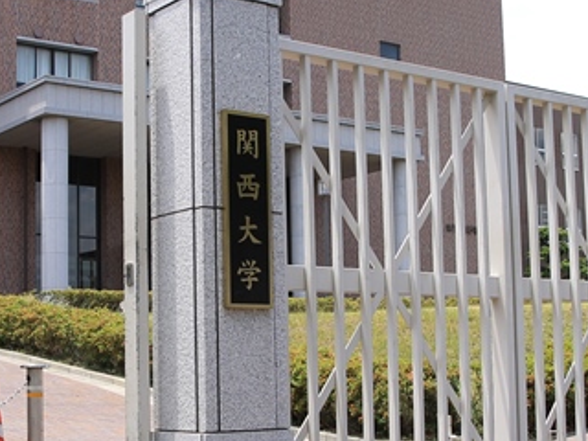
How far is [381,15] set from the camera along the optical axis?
38.5 m

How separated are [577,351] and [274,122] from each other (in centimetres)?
312

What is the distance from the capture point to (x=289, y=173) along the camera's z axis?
107 feet

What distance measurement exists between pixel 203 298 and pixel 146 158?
0.91 meters

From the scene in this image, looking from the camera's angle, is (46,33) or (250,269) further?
(46,33)

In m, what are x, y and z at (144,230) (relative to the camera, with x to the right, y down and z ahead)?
(-0.84, 0.06, 6.14)

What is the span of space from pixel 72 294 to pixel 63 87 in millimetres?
5449

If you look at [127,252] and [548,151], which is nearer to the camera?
[127,252]

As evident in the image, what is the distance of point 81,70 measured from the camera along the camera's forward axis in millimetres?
31428

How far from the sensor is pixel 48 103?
2675cm

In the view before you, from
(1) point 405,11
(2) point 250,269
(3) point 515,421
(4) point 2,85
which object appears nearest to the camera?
(2) point 250,269

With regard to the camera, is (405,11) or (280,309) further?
(405,11)

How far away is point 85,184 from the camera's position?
32.2 metres

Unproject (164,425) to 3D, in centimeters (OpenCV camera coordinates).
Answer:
(-71, 113, 598)

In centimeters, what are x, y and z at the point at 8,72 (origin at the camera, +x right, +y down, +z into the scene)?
(-779, -403, 2983)

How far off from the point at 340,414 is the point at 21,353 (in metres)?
14.5

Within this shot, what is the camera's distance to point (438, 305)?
7.03 metres

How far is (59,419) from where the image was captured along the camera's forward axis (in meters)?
13.8

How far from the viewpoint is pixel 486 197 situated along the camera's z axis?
26.1 ft

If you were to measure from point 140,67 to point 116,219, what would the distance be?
86.8 feet

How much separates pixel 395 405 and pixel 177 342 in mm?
1597

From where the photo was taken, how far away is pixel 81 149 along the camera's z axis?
30853mm

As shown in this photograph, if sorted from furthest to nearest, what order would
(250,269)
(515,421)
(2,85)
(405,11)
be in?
(405,11) → (2,85) → (515,421) → (250,269)
